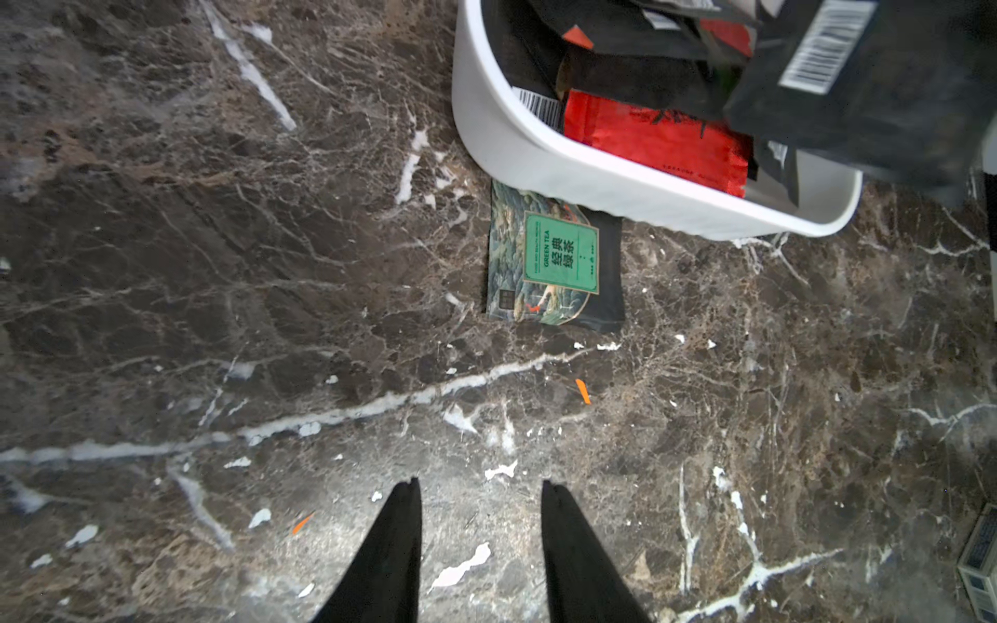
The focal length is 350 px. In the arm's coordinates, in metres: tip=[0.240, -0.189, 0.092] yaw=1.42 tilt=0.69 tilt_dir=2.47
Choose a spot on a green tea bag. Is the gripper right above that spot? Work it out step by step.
Green tea bag: pixel (555, 259)
Where the gripper would land: (428, 434)
Error right in the image ≈ 0.067 m
Error up in the image ≈ 0.083 m
Image right, in the arm's axes = (cos(yaw), sin(yaw)) = (cos(1.42), sin(1.42)) = (0.150, 0.989)
Image up, in the arm's axes = (-sin(yaw), cos(yaw)) = (-0.989, 0.150)
Move = error right × image right + error up × image up = 0.067 × (0.150, 0.989) + 0.083 × (-0.989, 0.150) = (-0.072, 0.079) m
New position = tip + move = (0.240, -0.189) + (-0.072, 0.079) = (0.168, -0.110) m
Distance to move = √((-0.072)² + 0.079²) = 0.107 m
Lined up (within 0.02 m)? 0.107 ≥ 0.02, so no
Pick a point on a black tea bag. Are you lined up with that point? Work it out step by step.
Black tea bag: pixel (863, 80)
Where the gripper would land: (428, 434)
Error right in the image ≈ 0.129 m
Error up in the image ≈ 0.126 m
Image right, in the arm's axes = (cos(yaw), sin(yaw)) = (cos(1.42), sin(1.42)) = (0.150, 0.989)
Image up, in the arm's axes = (-sin(yaw), cos(yaw)) = (-0.989, 0.150)
Move = error right × image right + error up × image up = 0.129 × (0.150, 0.989) + 0.126 × (-0.989, 0.150) = (-0.105, 0.146) m
New position = tip + move = (0.240, -0.189) + (-0.105, 0.146) = (0.135, -0.043) m
Distance to move = √((-0.105)² + 0.146²) = 0.180 m
Lined up (within 0.02 m)? 0.180 ≥ 0.02, so no
